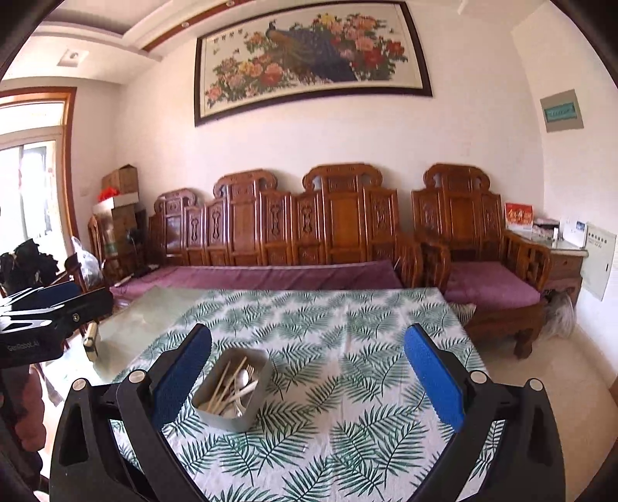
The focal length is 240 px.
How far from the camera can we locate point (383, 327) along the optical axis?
66.0 cm

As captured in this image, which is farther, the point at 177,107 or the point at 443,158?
the point at 177,107

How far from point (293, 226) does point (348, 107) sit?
0.92m

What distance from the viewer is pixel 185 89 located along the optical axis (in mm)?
1491

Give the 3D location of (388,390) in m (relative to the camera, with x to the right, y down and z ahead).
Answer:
(0.173, 0.279, 0.435)

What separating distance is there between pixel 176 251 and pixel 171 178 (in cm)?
66.0

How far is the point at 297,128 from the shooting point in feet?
4.83

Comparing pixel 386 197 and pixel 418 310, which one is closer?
pixel 418 310

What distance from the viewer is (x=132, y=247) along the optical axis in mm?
1690

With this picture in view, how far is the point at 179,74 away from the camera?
1446mm

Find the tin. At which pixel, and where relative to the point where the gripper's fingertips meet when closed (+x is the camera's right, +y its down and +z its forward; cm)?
[231,389], offset (-17.1, 24.9, 32.6)

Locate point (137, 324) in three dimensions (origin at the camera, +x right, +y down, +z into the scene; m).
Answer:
(-0.669, 0.253, 0.738)

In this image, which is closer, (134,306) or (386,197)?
(134,306)

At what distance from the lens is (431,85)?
1.16m

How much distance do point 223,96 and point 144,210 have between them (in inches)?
51.90

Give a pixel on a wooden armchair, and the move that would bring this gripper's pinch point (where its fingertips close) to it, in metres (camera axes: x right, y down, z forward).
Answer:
[483, 263], offset (1.145, -0.018, 1.112)

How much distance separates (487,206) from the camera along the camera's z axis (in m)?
1.26

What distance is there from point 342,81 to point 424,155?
29.76 inches

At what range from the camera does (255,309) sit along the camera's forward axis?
837 mm
